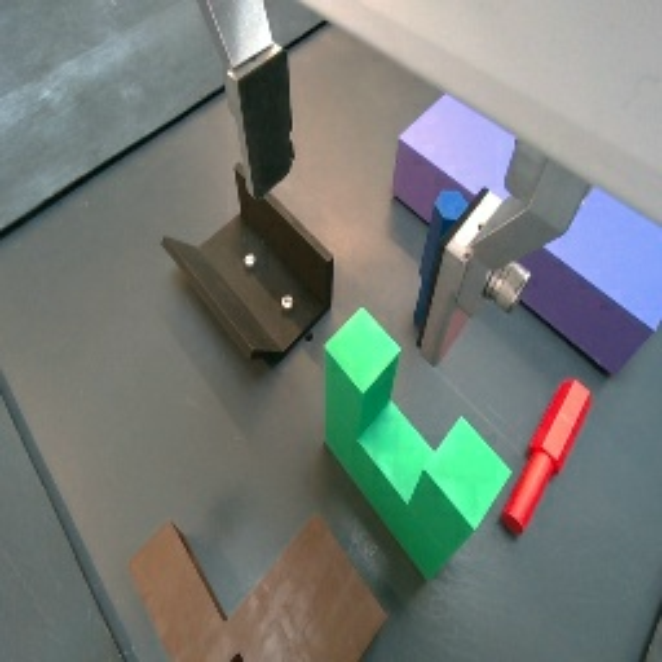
I want the one farther from the camera, the fixture at (x=254, y=283) or the thin blue stick at (x=446, y=213).
the fixture
distance the fixture at (x=254, y=283) and the thin blue stick at (x=446, y=213)
Roughly is fine. Say it as you would aloud.
seventeen centimetres
Along the viewing direction, how far away is the spot at (x=280, y=340)? Roughly is fine. Say it as you would aloud.
thirty-three centimetres
